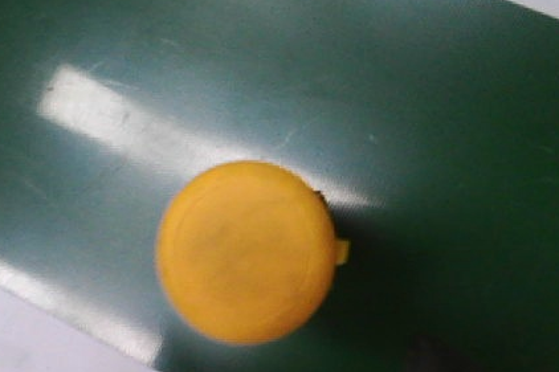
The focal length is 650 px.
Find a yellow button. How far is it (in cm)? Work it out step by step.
Pixel: (249, 248)
Opposite edges: (182, 316), (311, 188)
Size in pixels = √((311 − 182)² + (316 − 188)²) = 182 px
Physical size ≈ 3.5 cm
Distance = focal length × physical size ÷ size in pixels = 650 × 3.5 ÷ 182 = 12.5 cm
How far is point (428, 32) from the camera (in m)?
0.201
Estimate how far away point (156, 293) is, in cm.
21.6
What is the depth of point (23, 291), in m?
0.226
